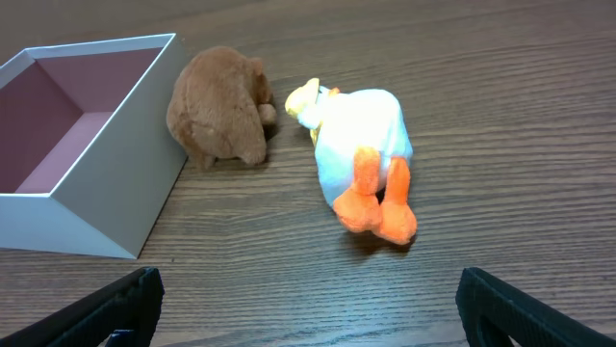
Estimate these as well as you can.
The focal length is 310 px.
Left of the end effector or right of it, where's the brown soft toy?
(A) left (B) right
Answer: (A)
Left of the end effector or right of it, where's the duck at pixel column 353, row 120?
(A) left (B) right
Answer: (B)
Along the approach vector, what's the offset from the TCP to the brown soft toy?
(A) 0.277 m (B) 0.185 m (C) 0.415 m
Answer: (B)
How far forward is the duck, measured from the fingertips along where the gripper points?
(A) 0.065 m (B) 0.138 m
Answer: (B)
